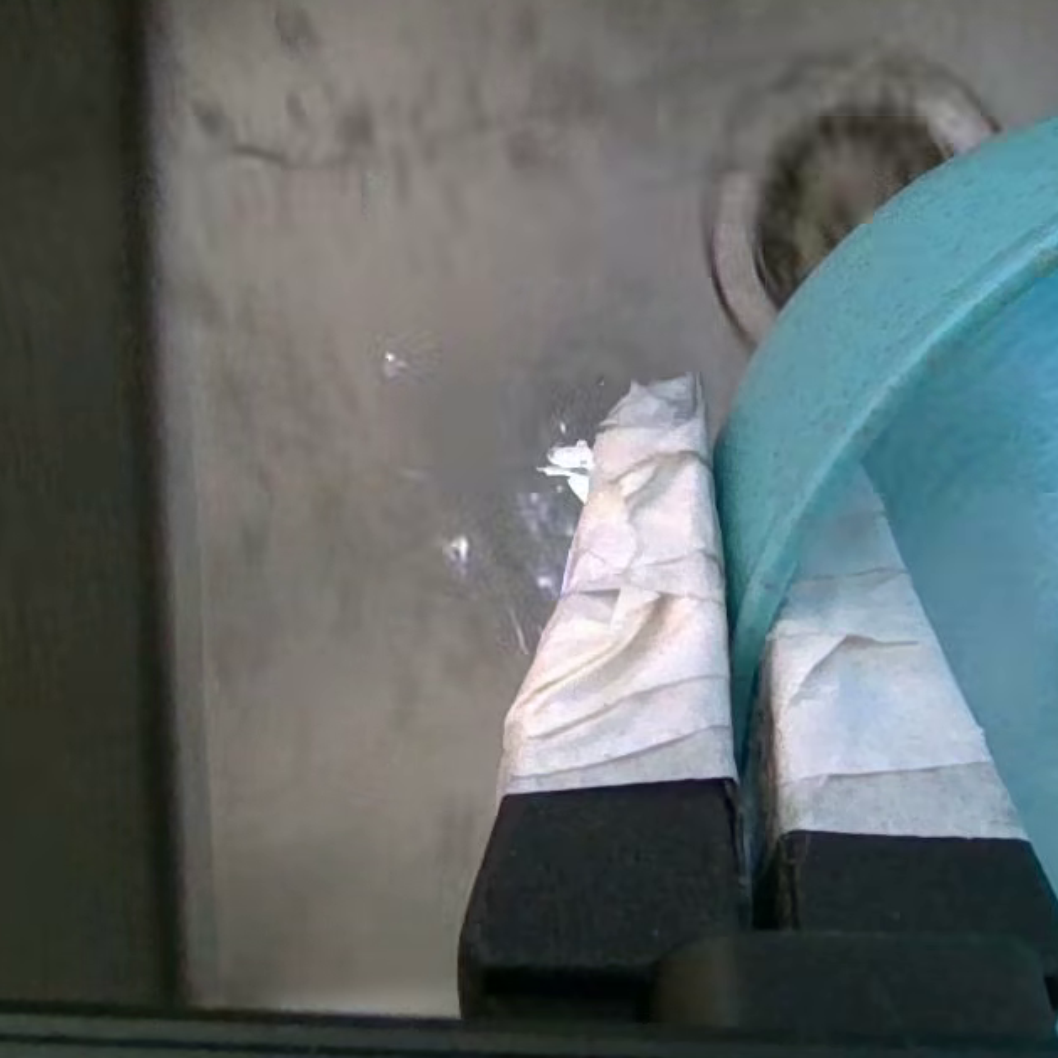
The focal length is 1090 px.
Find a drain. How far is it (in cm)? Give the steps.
Pixel: (853, 126)
Edge pixels: (710, 258), (927, 66)
Apparent size = √((927 − 710)² + (258 − 66)²) = 290 px
True size ≈ 10.3 cm
Distance from the camera = focal length × true size / apparent size = 1090 × 10.3 / 290 = 38.7 cm
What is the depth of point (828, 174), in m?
0.38
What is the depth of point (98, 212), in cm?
30.7
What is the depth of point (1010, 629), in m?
0.18
